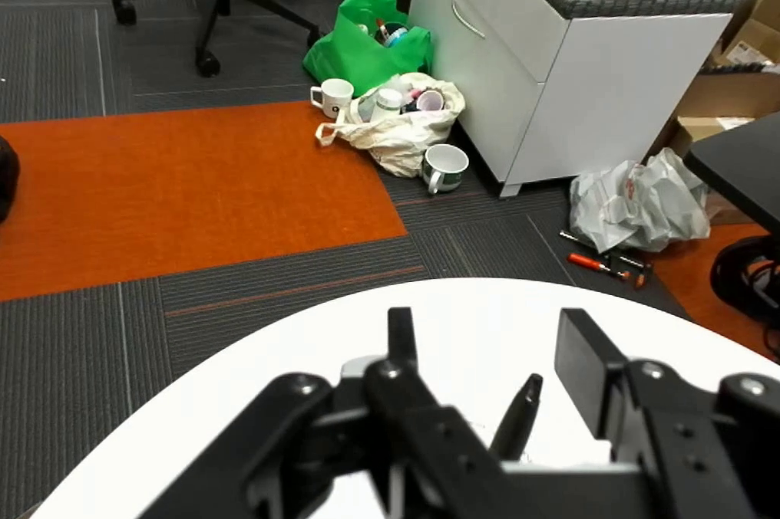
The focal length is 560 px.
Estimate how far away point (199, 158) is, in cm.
145.2
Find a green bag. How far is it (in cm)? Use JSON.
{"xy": [348, 56], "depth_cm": 158.2}
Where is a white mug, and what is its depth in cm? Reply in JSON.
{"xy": [335, 93], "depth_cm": 156.5}
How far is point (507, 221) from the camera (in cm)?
147.3
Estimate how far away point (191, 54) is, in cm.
171.0
